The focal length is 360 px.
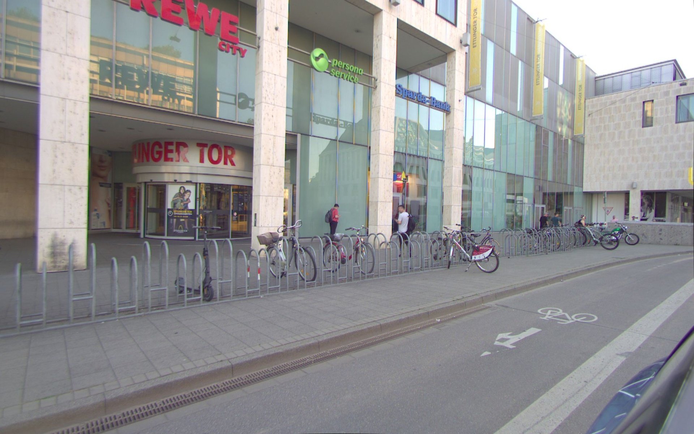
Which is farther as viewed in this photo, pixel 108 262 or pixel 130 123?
pixel 130 123

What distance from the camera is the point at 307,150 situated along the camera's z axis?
15.8 m

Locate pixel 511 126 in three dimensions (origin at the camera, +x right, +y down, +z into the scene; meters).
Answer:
(13.07, -6.40, 27.77)

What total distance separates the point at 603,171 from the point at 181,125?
136ft

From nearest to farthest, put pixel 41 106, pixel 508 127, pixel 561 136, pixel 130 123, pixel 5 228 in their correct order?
pixel 41 106 → pixel 130 123 → pixel 5 228 → pixel 508 127 → pixel 561 136

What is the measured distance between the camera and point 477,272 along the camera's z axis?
875 centimetres

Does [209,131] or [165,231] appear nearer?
[209,131]

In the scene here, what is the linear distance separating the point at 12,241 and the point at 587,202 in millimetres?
49759

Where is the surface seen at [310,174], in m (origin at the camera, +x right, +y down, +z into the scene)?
(-1.40, -1.64, 15.99)

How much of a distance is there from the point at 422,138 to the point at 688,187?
30.5 m

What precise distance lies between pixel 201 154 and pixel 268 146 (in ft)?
18.0

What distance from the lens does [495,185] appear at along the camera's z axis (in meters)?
26.5

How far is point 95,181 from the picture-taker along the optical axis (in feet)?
59.2

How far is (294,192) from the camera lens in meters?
17.2

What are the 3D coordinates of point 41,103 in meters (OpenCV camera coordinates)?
(-6.27, -2.18, 7.49)

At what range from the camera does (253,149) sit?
11026 mm

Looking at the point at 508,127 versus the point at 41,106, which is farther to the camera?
the point at 508,127

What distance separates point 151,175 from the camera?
15.3 m

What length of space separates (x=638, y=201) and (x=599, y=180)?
392 centimetres

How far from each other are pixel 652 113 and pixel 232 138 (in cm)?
4066

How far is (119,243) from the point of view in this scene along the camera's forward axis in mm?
12844

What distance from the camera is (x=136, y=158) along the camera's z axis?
51.1 ft

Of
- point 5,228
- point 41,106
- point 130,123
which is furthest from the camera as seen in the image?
point 5,228
